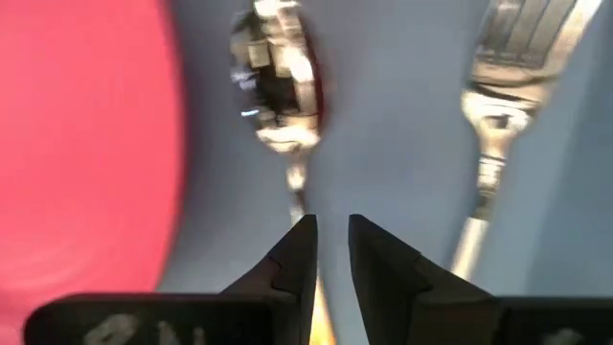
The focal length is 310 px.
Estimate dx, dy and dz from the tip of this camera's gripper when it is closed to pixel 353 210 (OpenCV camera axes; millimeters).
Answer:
(9, -4, 16)

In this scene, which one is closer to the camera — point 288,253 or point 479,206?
point 288,253

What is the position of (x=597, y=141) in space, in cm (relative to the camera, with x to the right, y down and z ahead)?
(9.7, -1.1, 10.2)

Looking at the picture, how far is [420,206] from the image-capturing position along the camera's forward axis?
11.9cm

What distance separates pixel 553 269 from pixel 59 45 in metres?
0.213

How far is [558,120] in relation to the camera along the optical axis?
105mm

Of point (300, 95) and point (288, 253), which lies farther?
point (300, 95)

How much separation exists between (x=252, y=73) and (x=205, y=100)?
2.5 centimetres

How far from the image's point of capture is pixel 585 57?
3.92 inches

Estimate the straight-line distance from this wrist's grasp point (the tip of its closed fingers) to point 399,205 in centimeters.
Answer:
2.9

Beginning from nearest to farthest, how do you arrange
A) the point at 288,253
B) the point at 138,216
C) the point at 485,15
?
the point at 288,253
the point at 485,15
the point at 138,216

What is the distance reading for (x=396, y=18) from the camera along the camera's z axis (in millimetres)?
110

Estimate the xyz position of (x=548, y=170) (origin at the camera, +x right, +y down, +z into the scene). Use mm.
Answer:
(85, -1, 108)

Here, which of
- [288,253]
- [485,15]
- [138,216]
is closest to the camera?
[288,253]

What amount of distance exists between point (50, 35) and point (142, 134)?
5.8 centimetres

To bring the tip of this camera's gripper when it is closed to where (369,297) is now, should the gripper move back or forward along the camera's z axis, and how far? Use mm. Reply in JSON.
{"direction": "back", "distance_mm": 28}

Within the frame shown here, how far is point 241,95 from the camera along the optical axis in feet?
0.402

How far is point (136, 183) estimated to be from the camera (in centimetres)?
12.9

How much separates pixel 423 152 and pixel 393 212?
2.6 centimetres

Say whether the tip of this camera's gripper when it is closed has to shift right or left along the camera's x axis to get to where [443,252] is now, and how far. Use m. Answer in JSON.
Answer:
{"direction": "right", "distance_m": 0.043}

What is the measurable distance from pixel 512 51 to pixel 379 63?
4.3 centimetres

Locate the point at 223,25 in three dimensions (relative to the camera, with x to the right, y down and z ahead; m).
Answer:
(-0.033, -0.058, 0.122)

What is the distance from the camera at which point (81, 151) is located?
133 mm

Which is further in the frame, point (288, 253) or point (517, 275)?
point (517, 275)

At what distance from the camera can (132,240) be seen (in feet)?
0.432

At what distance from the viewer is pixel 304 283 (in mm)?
60

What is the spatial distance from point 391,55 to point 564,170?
7.2 centimetres
